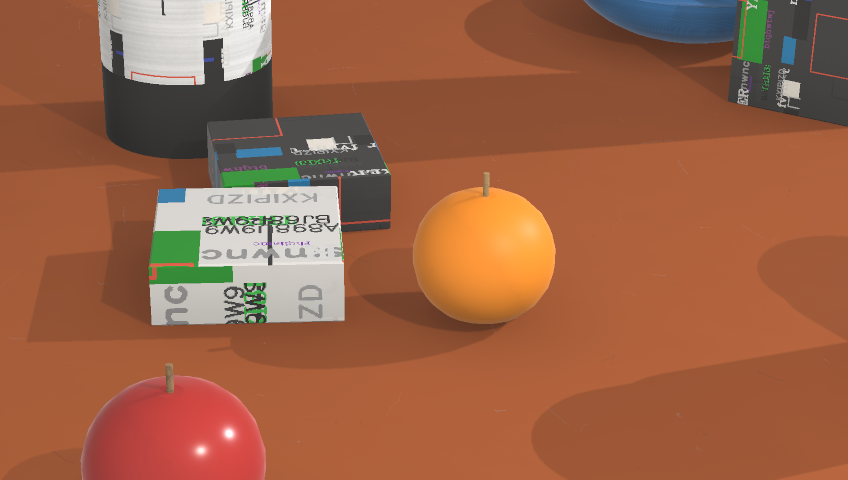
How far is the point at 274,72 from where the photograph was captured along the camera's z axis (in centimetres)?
104.6

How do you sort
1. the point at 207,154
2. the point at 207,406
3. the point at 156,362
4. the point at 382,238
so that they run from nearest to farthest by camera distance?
1. the point at 207,406
2. the point at 156,362
3. the point at 382,238
4. the point at 207,154

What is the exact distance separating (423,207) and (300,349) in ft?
0.49

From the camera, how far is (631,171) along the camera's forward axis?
0.93 meters

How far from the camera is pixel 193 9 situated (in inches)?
35.32

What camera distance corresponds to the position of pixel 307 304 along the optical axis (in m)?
0.77

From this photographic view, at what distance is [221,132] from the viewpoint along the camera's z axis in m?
0.89

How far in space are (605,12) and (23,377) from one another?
1.590 feet

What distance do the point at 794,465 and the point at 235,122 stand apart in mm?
349

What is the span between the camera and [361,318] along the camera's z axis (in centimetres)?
77.9

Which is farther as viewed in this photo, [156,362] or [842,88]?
[842,88]

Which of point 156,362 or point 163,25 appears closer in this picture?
point 156,362

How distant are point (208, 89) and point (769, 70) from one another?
30.6 centimetres

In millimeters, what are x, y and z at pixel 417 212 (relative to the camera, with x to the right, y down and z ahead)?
(-3, -13, 877)

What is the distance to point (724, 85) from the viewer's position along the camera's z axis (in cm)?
103.8

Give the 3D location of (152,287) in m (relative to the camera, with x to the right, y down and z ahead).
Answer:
(-0.113, 0.020, 0.761)

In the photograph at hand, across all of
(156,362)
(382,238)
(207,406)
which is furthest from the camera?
(382,238)

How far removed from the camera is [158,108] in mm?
920

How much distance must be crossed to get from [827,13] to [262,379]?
0.40 m

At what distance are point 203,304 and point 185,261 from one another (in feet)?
0.07

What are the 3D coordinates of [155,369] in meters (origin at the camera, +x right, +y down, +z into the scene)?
(-0.108, 0.052, 0.737)

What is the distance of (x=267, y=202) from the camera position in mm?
816

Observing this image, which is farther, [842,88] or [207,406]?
[842,88]
